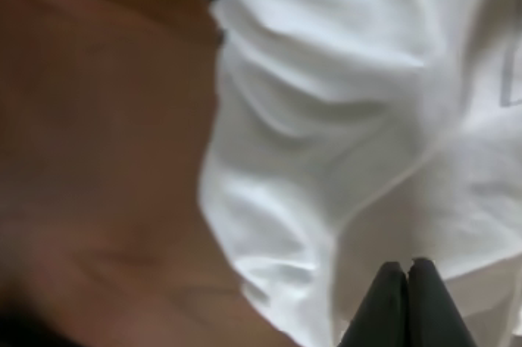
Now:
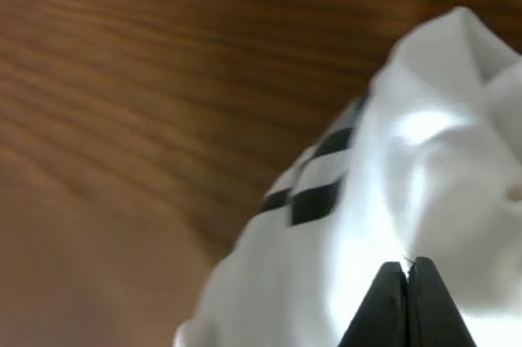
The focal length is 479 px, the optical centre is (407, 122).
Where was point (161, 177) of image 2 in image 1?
out of view
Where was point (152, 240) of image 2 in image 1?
out of view
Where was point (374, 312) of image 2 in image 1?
on the gripper
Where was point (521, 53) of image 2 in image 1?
out of view
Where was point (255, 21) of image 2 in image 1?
out of view
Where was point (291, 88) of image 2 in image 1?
out of view
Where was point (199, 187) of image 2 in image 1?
out of view
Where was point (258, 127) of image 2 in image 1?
out of view
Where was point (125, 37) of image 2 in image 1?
out of view
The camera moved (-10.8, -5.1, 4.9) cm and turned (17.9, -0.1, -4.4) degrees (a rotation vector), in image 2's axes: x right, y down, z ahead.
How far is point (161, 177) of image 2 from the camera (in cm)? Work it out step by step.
In image 1: out of view, so can't triangulate
Estimated depth ≈ 21.5 cm
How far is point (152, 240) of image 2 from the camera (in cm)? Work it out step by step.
In image 1: out of view, so can't triangulate
Estimated depth ≈ 22.5 cm
